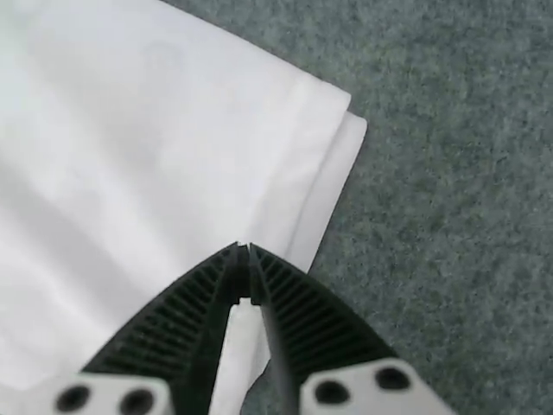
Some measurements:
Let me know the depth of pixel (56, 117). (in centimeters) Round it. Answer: 13cm
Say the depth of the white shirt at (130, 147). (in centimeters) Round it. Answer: 13cm
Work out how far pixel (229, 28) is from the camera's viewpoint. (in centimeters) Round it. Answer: 14cm
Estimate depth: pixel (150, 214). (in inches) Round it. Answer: 5in
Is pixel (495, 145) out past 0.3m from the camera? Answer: No
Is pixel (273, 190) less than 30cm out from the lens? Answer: Yes
